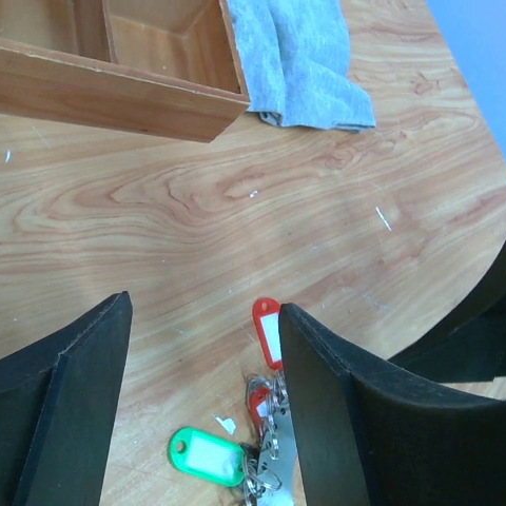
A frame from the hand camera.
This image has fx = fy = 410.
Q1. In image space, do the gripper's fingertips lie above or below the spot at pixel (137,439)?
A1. above

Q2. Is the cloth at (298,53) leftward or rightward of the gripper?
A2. right

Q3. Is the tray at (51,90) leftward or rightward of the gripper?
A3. left

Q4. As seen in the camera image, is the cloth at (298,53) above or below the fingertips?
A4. above

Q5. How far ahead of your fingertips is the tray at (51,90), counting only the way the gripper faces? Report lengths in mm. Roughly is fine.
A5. 116

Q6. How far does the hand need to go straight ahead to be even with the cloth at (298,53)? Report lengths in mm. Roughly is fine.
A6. 265

